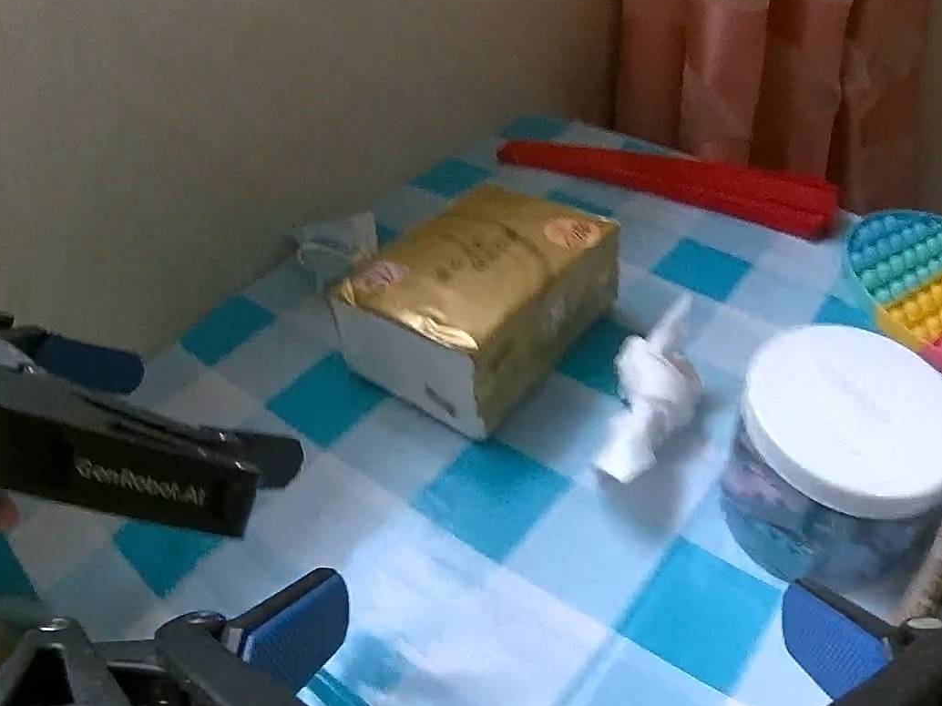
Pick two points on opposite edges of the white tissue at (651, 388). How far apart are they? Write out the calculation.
Actual size ≈ 4.3 cm
Opposite edges: (618, 381), (699, 399)
Size in pixels = √((699 - 618)² + (399 - 381)²) = 83 px
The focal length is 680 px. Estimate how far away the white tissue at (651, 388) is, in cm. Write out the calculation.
Depth = focal length · actual size / size in pixels = 680 · 4.3 / 83 = 35.2 cm
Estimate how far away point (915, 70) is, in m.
0.904
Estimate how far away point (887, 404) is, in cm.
26.8
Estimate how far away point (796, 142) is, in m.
0.680
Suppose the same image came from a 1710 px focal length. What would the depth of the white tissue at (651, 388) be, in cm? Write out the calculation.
Depth = focal length · actual size / size in pixels = 1710 · 4.3 / 83 = 88.6 cm
